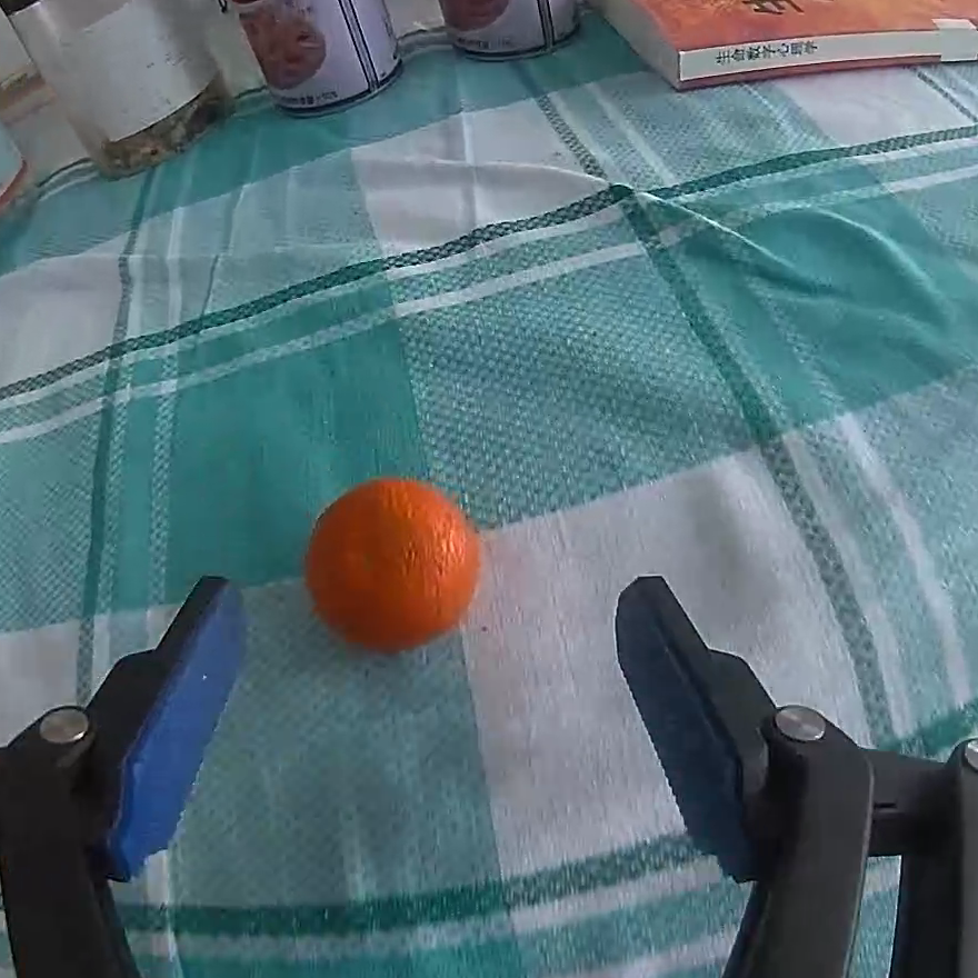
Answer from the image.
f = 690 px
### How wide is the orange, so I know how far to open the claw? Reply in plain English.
Maybe 3.4 cm.

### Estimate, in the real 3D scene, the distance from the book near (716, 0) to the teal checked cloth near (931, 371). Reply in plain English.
They're about 18.2 cm apart.

